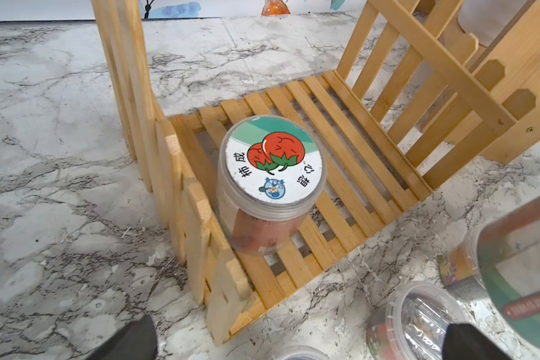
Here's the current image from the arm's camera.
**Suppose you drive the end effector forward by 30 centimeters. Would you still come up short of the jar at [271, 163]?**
No.

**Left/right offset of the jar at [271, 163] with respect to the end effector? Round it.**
2 centimeters to the left.

